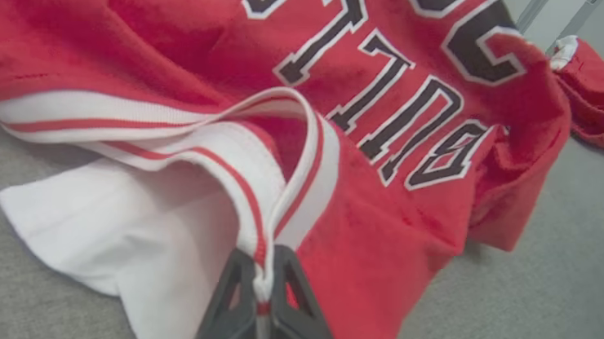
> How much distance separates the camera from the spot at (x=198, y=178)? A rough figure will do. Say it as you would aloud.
sixteen centimetres
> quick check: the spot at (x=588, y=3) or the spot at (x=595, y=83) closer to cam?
the spot at (x=595, y=83)
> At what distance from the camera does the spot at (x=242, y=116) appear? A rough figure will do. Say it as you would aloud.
sixteen centimetres
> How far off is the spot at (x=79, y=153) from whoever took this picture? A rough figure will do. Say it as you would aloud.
sixteen centimetres
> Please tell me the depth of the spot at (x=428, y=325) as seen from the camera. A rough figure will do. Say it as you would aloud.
seventeen centimetres
